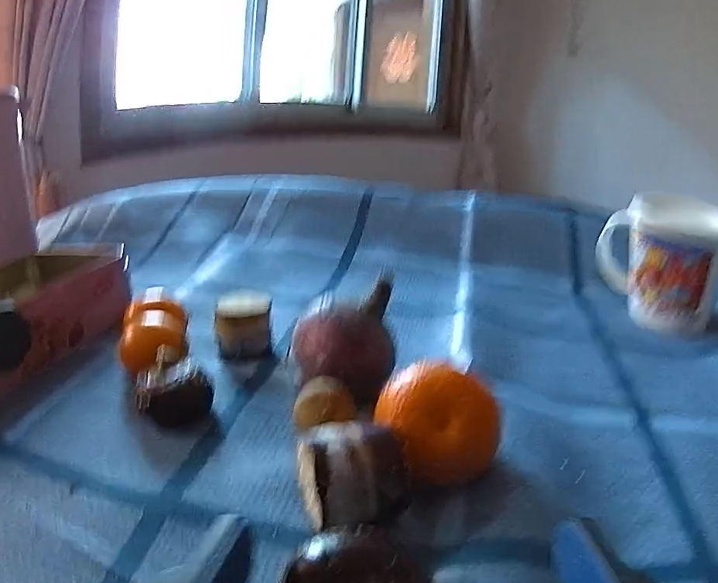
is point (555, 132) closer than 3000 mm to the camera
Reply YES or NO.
YES.

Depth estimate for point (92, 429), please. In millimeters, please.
Roughly 192 mm.

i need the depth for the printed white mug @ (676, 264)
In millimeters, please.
Roughly 300 mm.

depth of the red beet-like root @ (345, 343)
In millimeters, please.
Roughly 205 mm.

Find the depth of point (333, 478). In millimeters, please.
Roughly 134 mm.

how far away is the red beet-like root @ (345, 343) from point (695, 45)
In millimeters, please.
Roughly 2503 mm.

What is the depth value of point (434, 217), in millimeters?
Roughly 458 mm.

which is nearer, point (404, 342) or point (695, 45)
Point (404, 342).

